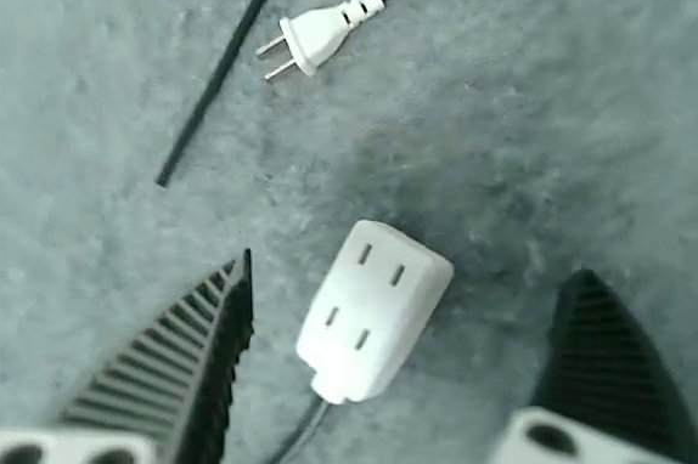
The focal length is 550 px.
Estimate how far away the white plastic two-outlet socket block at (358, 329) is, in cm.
17.1
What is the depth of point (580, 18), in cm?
18.0
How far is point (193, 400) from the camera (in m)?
0.083
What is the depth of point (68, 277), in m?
0.257
